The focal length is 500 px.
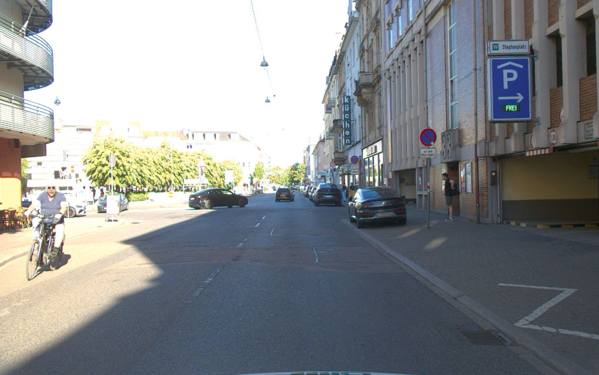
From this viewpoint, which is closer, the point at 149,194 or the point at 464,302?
the point at 464,302

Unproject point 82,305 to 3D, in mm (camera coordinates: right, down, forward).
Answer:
(-3038, 1582, 6902)

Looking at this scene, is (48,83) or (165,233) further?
(48,83)

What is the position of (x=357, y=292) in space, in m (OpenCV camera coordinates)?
(0.79, 1.54, 7.53)

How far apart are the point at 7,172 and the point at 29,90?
6.95 metres

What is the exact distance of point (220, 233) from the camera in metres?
17.0

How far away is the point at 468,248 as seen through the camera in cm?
1166

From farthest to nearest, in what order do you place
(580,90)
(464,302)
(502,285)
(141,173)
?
1. (141,173)
2. (580,90)
3. (502,285)
4. (464,302)

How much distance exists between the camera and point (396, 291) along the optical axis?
7689 millimetres

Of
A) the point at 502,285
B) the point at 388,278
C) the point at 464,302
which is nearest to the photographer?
the point at 464,302

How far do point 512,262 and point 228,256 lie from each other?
5894 millimetres

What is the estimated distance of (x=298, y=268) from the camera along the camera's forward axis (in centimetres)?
959

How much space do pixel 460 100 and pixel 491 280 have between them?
41.2 feet

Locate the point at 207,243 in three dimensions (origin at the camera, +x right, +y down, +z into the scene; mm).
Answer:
(-2683, 1566, 13967)

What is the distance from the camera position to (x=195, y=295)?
23.4 ft

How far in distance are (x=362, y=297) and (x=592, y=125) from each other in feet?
23.8

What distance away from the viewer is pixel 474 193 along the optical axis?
59.3 ft

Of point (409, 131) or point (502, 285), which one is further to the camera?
point (409, 131)

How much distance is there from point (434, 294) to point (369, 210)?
1048 centimetres

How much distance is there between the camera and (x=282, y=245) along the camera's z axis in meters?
13.3

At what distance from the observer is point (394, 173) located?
32775mm

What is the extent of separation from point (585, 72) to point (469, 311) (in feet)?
25.3

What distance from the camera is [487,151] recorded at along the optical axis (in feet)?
55.3
